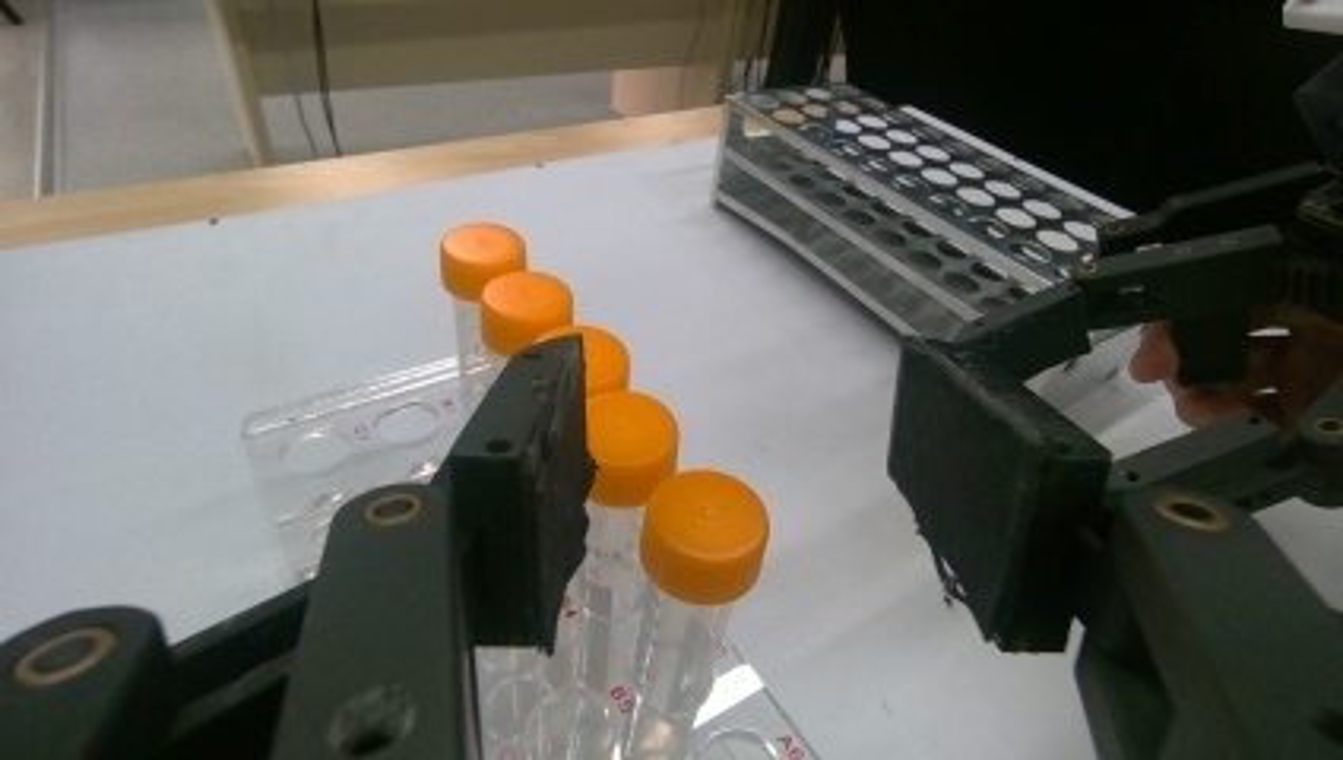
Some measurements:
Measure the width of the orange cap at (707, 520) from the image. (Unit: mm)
Roughly 20 mm.
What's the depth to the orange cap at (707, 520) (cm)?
Roughly 11.1 cm.
